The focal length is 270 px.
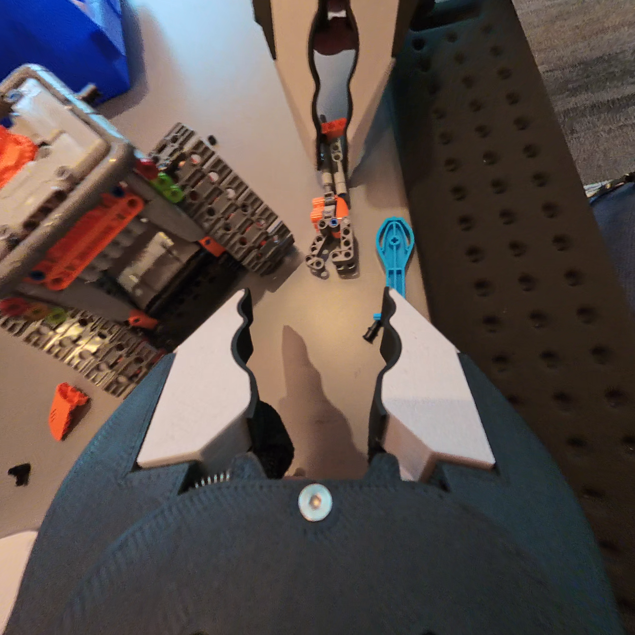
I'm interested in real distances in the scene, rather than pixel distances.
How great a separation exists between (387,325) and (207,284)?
130 mm

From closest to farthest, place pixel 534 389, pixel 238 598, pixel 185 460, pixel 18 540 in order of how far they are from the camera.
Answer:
pixel 238 598 → pixel 185 460 → pixel 534 389 → pixel 18 540

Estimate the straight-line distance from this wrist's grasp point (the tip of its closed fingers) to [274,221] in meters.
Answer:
0.056

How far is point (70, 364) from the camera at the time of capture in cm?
15.9

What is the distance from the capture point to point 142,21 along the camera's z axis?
0.309 m

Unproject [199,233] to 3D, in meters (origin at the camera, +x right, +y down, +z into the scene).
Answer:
(-0.071, -0.050, 0.160)

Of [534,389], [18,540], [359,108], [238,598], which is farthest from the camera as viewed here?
[18,540]

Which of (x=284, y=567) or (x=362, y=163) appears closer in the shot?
(x=284, y=567)

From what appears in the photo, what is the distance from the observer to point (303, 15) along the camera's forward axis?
0.461 feet

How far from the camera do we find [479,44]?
0.191 metres

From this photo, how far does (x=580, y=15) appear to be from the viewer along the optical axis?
102.3 centimetres

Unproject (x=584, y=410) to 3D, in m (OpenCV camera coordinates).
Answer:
(0.134, 0.047, 0.133)

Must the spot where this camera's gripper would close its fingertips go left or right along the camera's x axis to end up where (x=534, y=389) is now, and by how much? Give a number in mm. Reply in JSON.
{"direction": "right", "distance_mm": 113}

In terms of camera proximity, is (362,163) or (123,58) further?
(123,58)

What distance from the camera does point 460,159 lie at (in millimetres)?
175

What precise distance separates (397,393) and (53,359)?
11.74 inches

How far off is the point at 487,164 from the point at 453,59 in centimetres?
9.2

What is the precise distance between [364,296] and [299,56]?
0.146m

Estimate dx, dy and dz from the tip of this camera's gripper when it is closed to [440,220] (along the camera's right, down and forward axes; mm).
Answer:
(78, -47, 19)

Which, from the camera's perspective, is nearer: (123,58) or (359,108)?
(359,108)

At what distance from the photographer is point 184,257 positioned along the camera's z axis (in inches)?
6.81

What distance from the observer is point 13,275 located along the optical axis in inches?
4.00

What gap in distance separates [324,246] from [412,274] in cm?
6.4

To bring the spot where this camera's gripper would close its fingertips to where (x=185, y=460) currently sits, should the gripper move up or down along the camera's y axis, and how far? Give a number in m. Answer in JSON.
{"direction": "down", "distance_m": 0.048}

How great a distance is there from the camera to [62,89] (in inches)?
4.74

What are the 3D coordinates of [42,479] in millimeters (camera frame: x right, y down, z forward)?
(-216, 127, 209)

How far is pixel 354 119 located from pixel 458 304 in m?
0.132
